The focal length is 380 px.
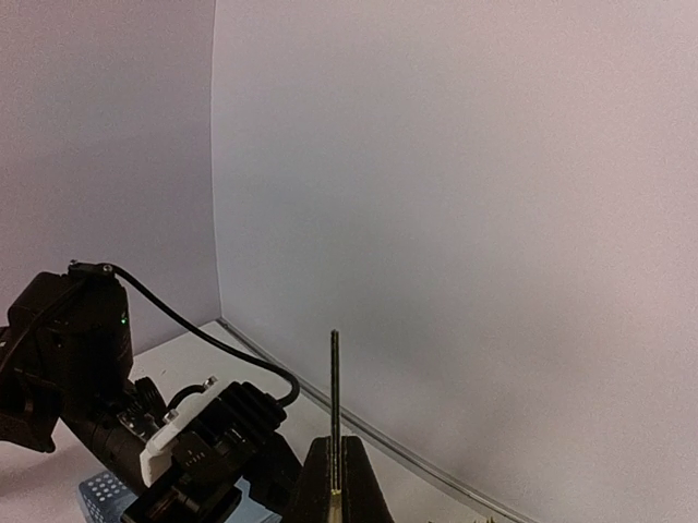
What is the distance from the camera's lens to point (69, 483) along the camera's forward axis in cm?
45.1

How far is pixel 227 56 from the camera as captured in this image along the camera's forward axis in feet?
2.142

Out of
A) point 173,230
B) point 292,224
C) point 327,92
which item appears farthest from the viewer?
point 173,230

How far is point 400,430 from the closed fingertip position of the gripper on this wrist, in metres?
0.613

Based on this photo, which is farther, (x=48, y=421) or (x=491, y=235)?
(x=491, y=235)

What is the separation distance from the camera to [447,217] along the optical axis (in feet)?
1.526

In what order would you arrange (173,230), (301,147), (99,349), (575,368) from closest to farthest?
(99,349)
(575,368)
(301,147)
(173,230)

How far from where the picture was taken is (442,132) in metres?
0.432

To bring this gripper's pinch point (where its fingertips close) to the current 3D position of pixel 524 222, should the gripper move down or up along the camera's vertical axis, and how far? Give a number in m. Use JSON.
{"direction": "up", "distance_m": 0.098}

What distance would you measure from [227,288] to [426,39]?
718mm

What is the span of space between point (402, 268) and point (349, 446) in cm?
46.1

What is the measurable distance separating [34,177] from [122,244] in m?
0.239

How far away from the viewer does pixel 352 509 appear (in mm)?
61

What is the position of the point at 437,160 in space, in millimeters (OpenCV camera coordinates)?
(121, -127, 449)

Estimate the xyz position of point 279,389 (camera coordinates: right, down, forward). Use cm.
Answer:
(-12.9, 26.8, 75.0)

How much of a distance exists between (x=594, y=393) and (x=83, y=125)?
35.50 inches

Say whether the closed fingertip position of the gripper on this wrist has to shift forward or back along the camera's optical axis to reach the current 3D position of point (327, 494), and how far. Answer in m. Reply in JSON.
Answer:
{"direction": "back", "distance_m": 0.026}

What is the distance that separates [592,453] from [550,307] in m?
0.238

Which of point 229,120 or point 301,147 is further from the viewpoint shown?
point 229,120

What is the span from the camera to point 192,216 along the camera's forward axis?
801 millimetres

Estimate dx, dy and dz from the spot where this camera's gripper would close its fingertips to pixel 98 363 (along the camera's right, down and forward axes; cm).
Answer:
(-12.7, 0.1, 7.1)

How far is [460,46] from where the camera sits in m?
0.377

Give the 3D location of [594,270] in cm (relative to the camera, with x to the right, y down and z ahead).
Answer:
(28.4, 1.0, 35.4)

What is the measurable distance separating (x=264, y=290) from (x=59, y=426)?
53.2 cm

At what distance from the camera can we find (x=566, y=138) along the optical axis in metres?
0.336

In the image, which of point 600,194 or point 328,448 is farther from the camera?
point 600,194

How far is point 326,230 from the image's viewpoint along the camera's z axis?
61.5cm
